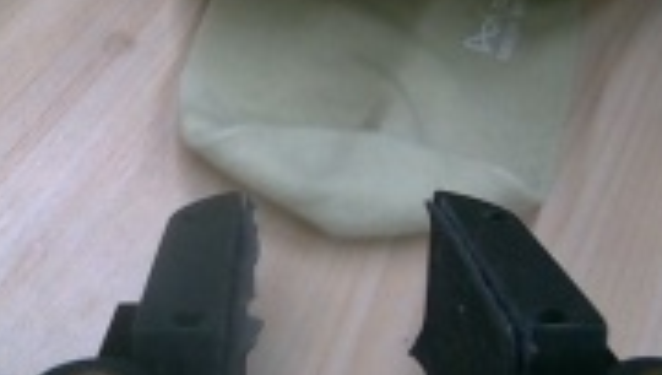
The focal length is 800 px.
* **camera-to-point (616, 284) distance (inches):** 6.2
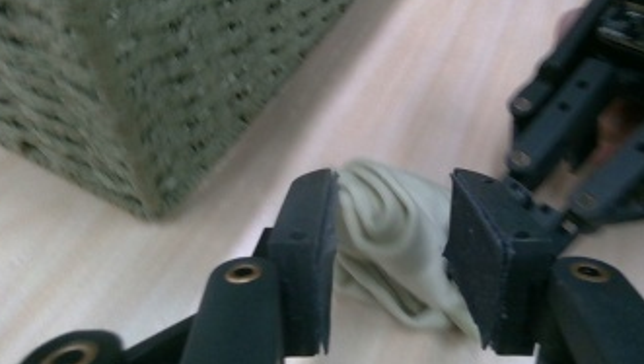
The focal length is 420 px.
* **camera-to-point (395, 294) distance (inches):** 6.1
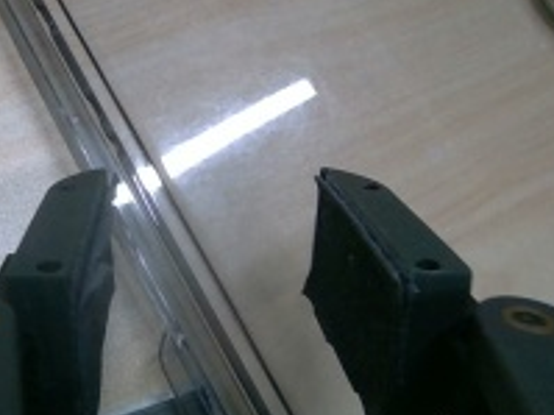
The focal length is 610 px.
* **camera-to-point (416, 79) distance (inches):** 5.9
